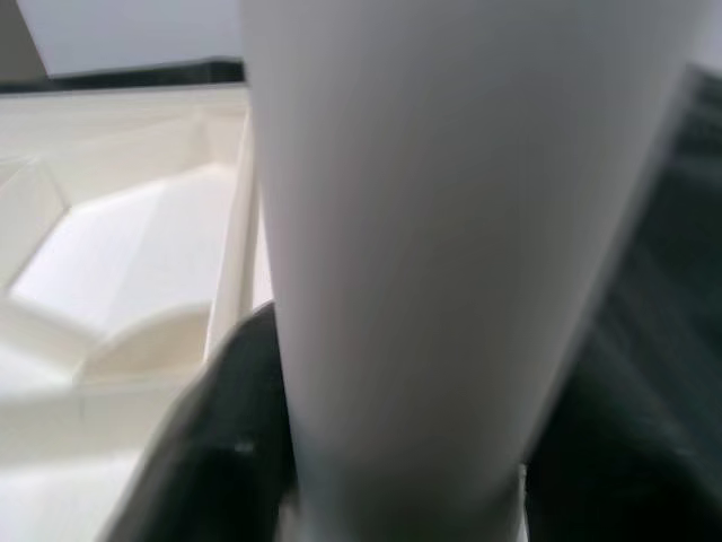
Input: How far from the camera would you say point column 618, row 75 is?
Output: 4.4cm
Input: How far does point column 483, row 519 lie from the point of view of this shot?
Output: 6.1cm
Input: how far away is point column 424, row 81 from the camera in this shot
Output: 4.3cm
Input: Estimate how far from the lens point column 518, row 486 is.
Output: 6.1cm
Input: What is the depth value of point column 326, row 473?
Output: 6.1cm
Input: What's the range from the camera to point column 597, row 70?
Output: 4.3cm
Input: how far away is point column 238, row 357 from the camera in this shot
Output: 6.2cm
